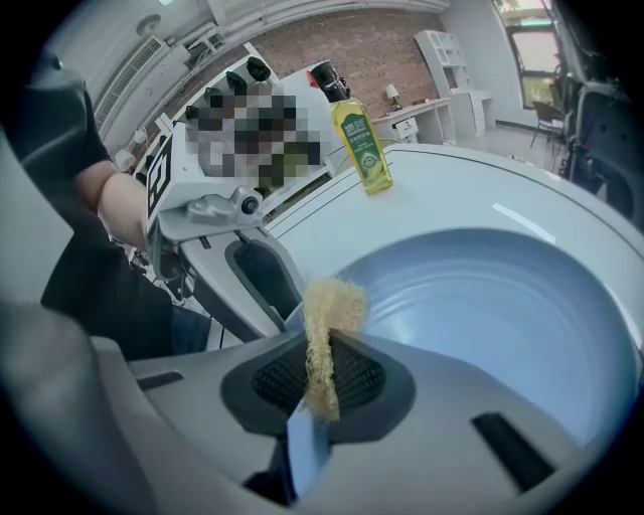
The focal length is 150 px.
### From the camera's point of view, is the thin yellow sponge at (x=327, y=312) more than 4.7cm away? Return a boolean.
true

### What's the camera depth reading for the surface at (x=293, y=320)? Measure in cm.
About 10.5cm.

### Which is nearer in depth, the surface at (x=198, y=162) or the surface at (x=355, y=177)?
The closer one is the surface at (x=198, y=162).

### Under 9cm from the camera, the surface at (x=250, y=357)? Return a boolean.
true

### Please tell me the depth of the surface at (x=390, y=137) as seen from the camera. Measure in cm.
Estimated at 146.1cm.

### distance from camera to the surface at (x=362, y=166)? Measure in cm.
I'd say 21.0cm.

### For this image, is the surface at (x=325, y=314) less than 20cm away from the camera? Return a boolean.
true

